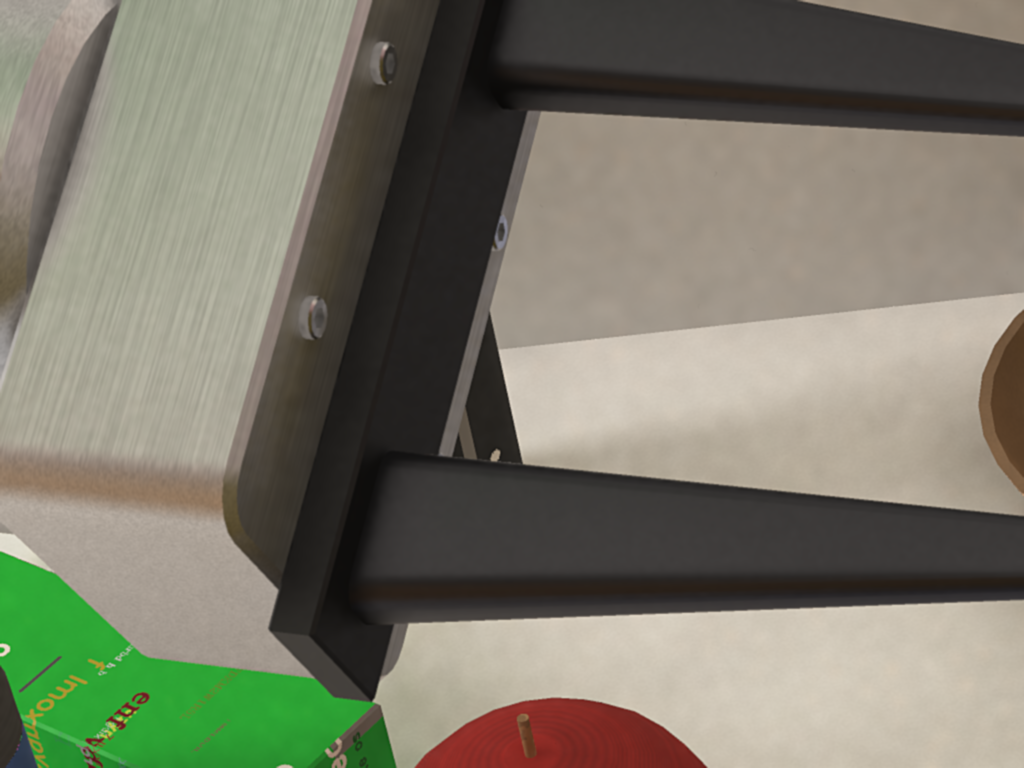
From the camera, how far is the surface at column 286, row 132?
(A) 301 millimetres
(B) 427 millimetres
(B) 427 millimetres
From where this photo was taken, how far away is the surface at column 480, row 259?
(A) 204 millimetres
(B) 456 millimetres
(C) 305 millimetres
(B) 456 millimetres
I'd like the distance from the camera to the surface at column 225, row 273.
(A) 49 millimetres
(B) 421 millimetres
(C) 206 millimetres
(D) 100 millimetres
(B) 421 millimetres
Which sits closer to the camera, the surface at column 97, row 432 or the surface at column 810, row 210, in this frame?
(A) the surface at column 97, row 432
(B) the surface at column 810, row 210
(A) the surface at column 97, row 432
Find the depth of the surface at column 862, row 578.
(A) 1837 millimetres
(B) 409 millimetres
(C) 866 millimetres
(B) 409 millimetres
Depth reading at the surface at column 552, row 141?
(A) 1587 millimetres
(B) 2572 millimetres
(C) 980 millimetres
(C) 980 millimetres
